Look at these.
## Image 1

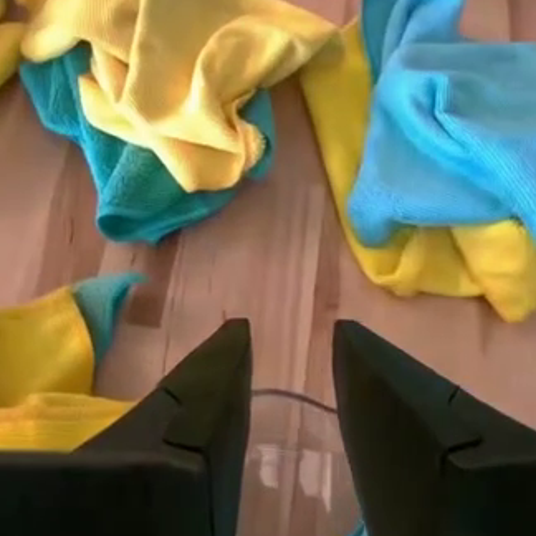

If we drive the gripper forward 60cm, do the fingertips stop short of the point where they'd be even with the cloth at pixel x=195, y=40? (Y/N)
N
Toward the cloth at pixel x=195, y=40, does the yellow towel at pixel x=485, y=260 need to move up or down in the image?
up
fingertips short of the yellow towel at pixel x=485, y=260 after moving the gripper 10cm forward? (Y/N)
Y
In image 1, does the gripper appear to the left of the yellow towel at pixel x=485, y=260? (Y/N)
Y
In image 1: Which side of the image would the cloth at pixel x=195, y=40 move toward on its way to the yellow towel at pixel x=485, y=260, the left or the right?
right
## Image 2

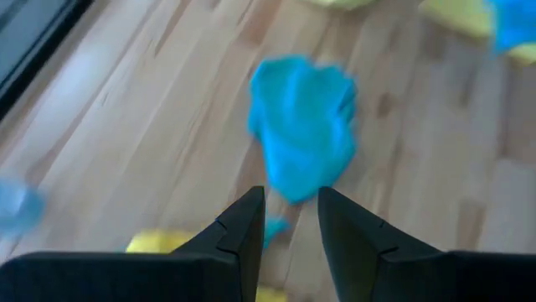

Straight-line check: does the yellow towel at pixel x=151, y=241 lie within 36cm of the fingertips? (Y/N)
Y
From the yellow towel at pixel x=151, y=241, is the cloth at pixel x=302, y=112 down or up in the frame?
up
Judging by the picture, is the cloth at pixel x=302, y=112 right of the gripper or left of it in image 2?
right
